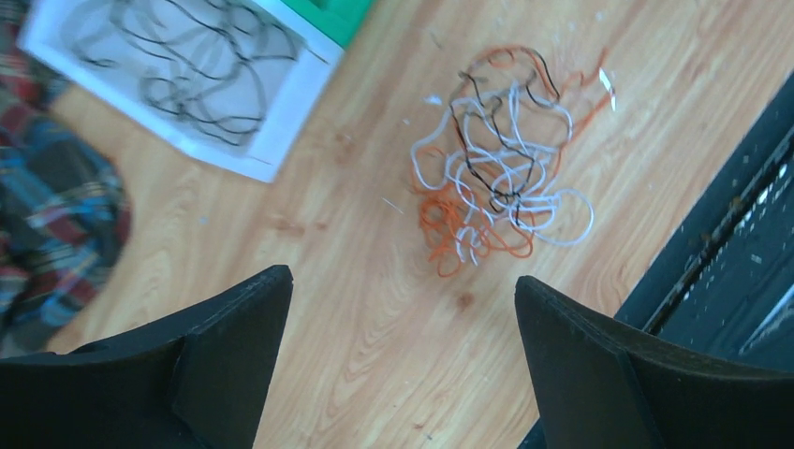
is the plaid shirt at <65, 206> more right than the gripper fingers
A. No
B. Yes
A
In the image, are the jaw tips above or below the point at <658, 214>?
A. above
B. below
B
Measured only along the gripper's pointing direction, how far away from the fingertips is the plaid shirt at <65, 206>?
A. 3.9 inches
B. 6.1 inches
B
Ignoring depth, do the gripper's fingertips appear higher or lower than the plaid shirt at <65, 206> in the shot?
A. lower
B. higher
A
